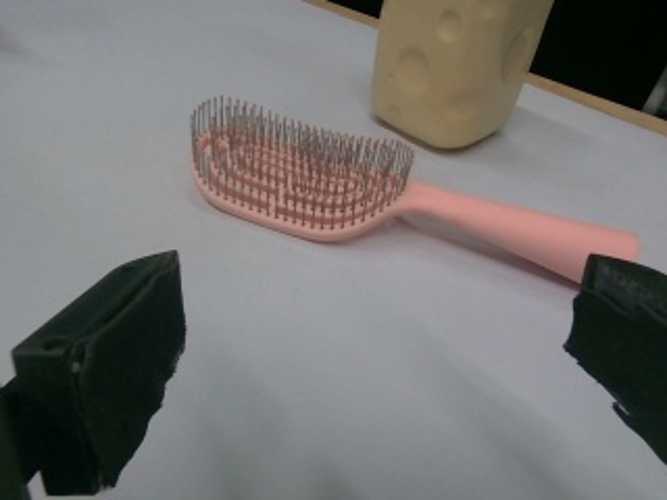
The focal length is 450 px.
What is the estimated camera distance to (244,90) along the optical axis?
0.352m

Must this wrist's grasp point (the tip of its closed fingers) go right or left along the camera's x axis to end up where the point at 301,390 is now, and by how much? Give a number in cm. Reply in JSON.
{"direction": "left", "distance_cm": 2.0}

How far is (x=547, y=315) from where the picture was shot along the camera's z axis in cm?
19.9

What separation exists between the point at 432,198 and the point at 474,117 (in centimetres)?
9.5

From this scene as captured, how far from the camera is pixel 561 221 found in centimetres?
21.0

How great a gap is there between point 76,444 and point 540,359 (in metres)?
0.169

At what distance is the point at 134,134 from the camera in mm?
286

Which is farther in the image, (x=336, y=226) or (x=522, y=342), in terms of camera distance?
(x=336, y=226)

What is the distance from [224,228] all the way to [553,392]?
0.528 ft

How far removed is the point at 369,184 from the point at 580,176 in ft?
0.519

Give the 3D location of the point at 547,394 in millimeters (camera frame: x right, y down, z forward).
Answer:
(80, 54, 168)

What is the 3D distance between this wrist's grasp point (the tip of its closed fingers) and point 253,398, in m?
0.073

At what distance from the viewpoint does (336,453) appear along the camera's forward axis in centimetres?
14.6

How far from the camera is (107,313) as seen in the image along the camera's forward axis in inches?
2.64

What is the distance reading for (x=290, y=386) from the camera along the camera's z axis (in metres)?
0.162

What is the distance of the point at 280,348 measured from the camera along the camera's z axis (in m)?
0.174

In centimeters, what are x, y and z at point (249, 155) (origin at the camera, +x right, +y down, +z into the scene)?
(-4.7, -5.3, 25.1)

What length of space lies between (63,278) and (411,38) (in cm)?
23.0

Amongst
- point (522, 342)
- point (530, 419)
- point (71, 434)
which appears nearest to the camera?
point (71, 434)

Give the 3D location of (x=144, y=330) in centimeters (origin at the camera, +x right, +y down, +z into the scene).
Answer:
(-3.1, 1.3, 7.4)

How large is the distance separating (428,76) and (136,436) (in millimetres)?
262

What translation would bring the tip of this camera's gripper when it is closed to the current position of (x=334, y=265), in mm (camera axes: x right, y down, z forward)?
(-8, 1, 99)

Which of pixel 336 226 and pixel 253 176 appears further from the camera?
pixel 253 176

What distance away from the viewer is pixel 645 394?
2.83 inches

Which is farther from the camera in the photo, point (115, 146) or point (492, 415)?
point (115, 146)

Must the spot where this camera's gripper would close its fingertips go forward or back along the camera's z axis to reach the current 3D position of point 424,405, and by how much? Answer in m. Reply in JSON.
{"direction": "forward", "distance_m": 0.049}

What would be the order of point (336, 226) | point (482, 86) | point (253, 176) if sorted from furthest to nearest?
point (482, 86) > point (253, 176) > point (336, 226)
